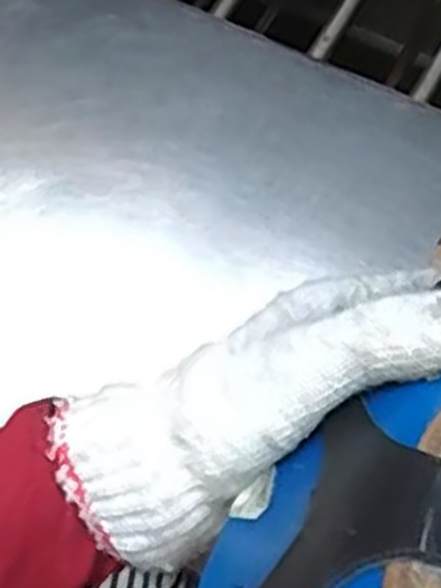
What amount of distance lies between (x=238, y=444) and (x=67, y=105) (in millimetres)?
250

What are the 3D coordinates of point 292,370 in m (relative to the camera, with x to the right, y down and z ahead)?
(0.021, 0.022, 0.272)

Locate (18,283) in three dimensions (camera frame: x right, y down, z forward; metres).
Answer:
(-0.093, -0.006, 0.444)

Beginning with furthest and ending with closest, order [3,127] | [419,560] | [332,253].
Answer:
[3,127]
[332,253]
[419,560]

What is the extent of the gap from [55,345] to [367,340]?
0.670 ft

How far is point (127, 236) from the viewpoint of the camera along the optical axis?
0.443 m

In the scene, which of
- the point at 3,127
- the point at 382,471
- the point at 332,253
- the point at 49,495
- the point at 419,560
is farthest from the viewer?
the point at 3,127

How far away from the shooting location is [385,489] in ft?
0.808

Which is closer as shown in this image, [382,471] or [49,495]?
[382,471]

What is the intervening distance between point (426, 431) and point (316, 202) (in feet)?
0.655

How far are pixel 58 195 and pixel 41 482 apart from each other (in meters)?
0.185

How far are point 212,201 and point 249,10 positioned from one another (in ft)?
1.406

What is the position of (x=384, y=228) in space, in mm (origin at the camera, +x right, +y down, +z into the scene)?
(74, -30, 422)

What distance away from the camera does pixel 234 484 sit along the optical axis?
292mm

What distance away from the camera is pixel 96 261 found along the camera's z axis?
0.440 meters

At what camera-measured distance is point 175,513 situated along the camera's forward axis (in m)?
0.294

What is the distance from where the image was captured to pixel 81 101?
0.473 meters

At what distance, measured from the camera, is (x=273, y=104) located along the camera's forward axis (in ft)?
1.509

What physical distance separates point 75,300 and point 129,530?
0.518 ft

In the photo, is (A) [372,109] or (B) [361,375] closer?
(B) [361,375]

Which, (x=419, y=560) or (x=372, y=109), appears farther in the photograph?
(x=372, y=109)

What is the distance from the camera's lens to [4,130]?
0.471 m

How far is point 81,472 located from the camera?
0.980 feet
